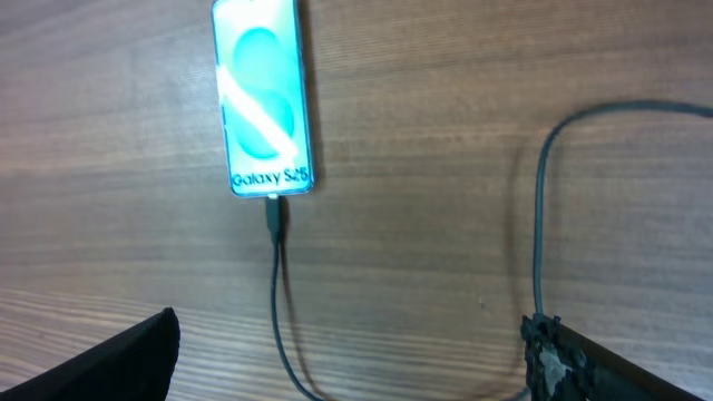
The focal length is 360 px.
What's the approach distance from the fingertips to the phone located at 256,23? That'd be 213 millimetres.
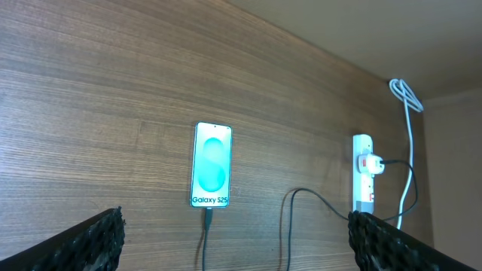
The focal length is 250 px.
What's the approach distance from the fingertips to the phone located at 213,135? That'd be 323 millimetres.
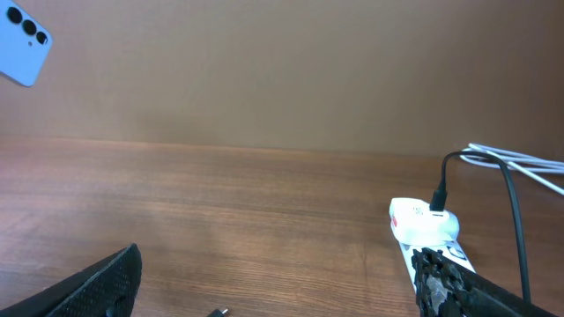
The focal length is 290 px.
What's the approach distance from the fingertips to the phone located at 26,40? That'd be 239 millimetres.
